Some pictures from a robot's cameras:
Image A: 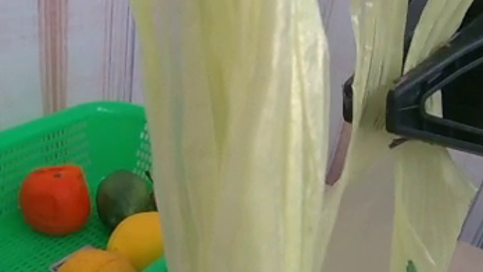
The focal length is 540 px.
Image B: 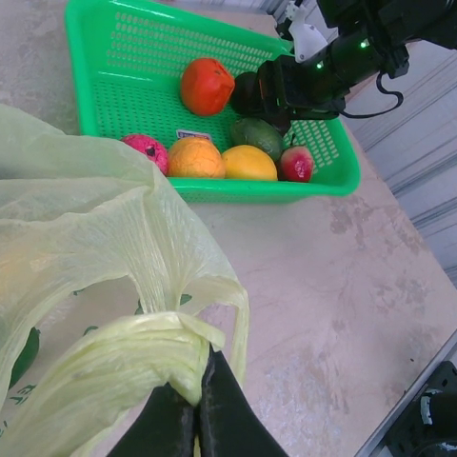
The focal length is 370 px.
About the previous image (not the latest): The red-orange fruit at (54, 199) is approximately 70 millimeters in width.
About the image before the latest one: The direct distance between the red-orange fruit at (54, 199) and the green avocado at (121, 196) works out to 69 millimeters.
